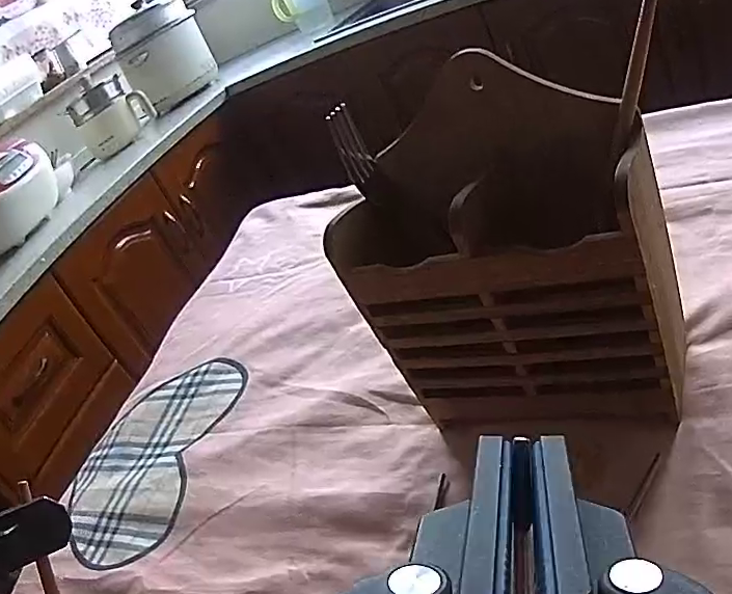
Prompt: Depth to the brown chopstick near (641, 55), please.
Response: The brown chopstick near (641, 55) sits about 23.5 cm away.

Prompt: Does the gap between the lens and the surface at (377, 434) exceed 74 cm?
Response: No.

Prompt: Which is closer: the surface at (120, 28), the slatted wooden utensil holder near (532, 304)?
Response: The slatted wooden utensil holder near (532, 304) is closer to the camera.

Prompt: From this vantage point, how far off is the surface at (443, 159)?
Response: Depth: 31.1 cm.

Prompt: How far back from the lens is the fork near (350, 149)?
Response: I'd say 32.3 cm.

